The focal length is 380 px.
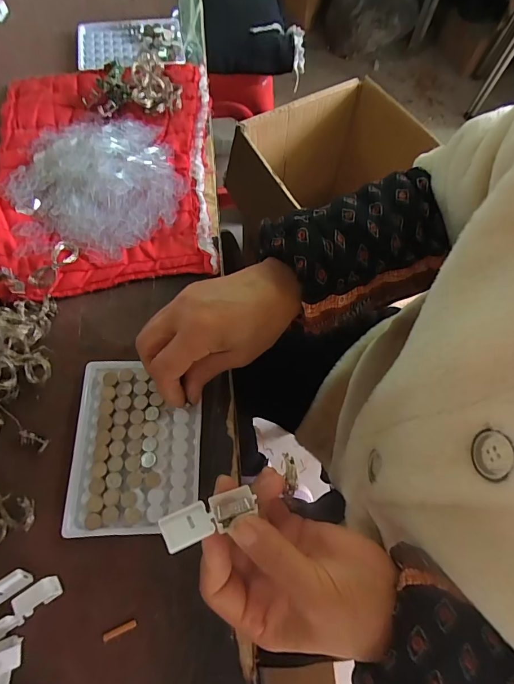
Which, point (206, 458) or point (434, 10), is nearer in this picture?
point (206, 458)

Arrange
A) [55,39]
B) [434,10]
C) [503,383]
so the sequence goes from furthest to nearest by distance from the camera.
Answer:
1. [434,10]
2. [55,39]
3. [503,383]

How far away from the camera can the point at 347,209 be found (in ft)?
0.949

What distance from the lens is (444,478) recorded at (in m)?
0.207

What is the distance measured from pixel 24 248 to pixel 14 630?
0.308m

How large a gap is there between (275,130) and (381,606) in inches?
33.19

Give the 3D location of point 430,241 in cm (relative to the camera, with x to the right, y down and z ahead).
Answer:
(13.8, -8.0, 30.3)

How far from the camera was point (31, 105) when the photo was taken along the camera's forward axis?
1.412ft

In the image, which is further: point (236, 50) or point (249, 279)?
point (236, 50)

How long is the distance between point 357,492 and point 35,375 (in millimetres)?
274

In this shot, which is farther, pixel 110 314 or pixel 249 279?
pixel 110 314

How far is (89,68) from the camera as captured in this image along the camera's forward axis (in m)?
0.475

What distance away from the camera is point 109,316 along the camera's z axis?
13.69 inches

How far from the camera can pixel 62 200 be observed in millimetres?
378

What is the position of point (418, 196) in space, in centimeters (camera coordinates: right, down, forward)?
(13.0, -11.7, 30.7)

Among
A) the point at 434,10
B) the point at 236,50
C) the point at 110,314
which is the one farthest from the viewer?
the point at 434,10

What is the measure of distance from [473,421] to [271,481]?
115 mm

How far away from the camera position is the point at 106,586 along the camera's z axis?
260 millimetres

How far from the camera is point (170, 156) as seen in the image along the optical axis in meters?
0.413

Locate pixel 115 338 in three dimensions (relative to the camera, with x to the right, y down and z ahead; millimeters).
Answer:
(-126, -3, 339)

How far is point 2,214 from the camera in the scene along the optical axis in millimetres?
377

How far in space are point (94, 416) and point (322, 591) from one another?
20.3cm

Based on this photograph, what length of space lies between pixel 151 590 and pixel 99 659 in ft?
0.161
